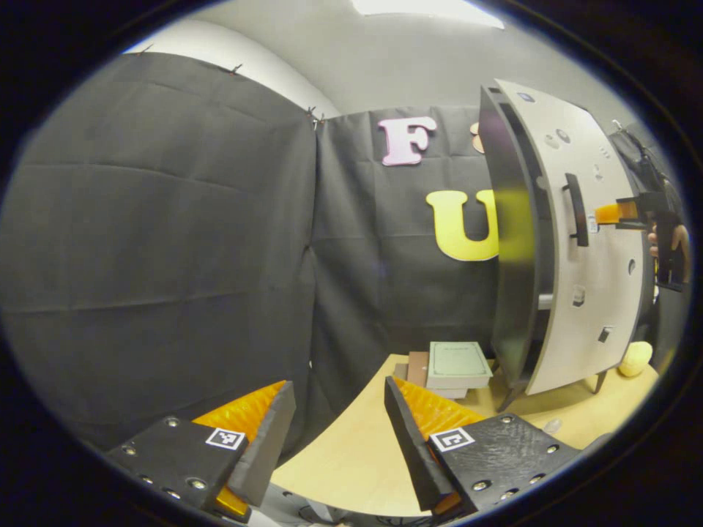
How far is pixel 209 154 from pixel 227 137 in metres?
0.122

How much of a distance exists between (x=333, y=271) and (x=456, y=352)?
0.669 m

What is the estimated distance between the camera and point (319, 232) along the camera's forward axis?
1093 mm

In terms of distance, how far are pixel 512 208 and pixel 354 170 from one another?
789 mm

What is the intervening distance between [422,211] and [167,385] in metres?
1.186

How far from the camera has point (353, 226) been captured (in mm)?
1056

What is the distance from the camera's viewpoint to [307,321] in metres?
1.048

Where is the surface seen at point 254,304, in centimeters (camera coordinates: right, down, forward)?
(-34.5, 16.8, 77.1)

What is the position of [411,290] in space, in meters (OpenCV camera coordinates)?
(0.260, 0.133, 0.973)

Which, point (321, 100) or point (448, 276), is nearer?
point (448, 276)

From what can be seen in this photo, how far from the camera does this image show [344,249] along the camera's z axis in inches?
41.78

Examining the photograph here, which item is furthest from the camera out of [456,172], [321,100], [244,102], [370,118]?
[321,100]

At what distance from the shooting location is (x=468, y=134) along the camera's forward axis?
900mm

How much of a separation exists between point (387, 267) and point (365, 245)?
14.8cm

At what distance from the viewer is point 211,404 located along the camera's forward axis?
53.0 cm

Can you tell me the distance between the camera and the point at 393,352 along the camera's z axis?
1010 millimetres

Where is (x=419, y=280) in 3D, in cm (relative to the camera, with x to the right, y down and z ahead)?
(28.8, 8.2, 96.2)

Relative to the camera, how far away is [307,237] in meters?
1.112

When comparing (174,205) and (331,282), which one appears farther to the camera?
(331,282)

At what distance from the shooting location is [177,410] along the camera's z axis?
0.416 metres

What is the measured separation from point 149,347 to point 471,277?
44.78 inches

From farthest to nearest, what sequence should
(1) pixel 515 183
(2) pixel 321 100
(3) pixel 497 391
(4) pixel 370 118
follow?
(2) pixel 321 100
(4) pixel 370 118
(3) pixel 497 391
(1) pixel 515 183

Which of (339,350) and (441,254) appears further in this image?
(339,350)
